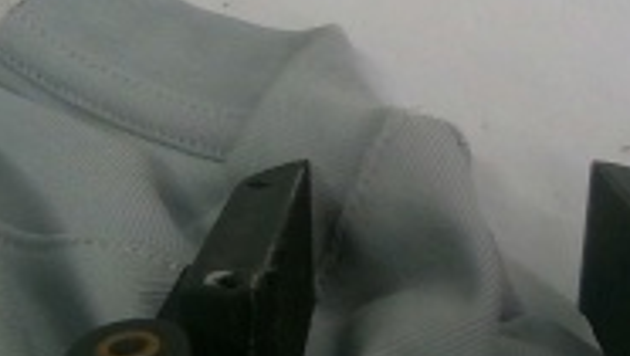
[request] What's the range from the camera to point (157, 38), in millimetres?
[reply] 132
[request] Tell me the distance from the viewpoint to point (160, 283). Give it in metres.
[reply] 0.097
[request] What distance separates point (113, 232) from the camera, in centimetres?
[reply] 10.0
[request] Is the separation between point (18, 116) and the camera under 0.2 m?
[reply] yes
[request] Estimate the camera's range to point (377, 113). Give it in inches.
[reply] 4.1
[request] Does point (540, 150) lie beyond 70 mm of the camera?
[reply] yes
